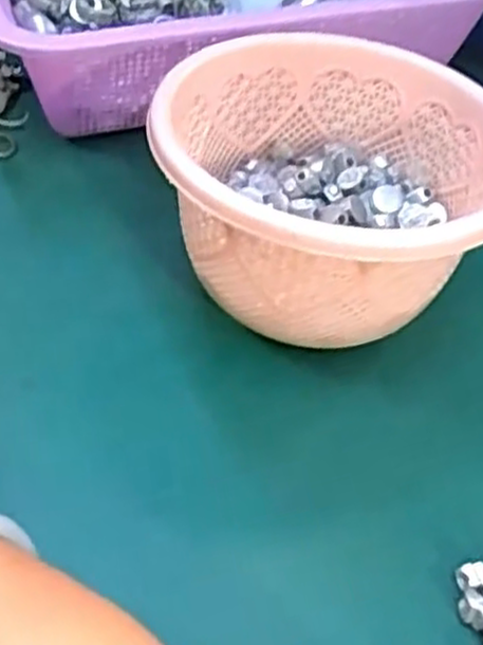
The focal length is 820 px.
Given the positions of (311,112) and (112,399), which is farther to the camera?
(311,112)

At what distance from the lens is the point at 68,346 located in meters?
0.358

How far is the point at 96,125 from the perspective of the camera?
1.419ft

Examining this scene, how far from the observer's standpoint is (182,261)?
387 mm

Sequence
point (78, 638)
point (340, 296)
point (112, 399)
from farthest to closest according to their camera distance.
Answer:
1. point (112, 399)
2. point (340, 296)
3. point (78, 638)

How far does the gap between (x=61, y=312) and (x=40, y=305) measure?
0.011 m

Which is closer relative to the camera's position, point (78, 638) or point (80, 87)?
point (78, 638)

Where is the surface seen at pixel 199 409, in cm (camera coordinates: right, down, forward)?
(-1.8, 3.6, 34.9)

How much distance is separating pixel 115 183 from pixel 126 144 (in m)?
0.033

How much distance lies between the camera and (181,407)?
0.349 meters

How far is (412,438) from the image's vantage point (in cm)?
34.2

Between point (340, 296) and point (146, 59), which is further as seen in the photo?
point (146, 59)

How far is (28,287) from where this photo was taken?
1.234 feet

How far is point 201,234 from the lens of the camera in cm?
32.0

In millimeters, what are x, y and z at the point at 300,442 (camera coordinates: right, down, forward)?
(24, 48, 342)

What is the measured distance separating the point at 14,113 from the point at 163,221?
0.401 ft

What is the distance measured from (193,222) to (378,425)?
113 mm

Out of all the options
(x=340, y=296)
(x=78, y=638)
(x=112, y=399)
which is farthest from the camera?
(x=112, y=399)

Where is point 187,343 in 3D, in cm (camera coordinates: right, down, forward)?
(-2.4, 0.9, 36.4)

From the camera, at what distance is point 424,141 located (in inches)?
15.09

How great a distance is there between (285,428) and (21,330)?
12.3 centimetres

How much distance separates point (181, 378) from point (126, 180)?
4.83 inches

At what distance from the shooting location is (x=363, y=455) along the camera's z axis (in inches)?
13.31
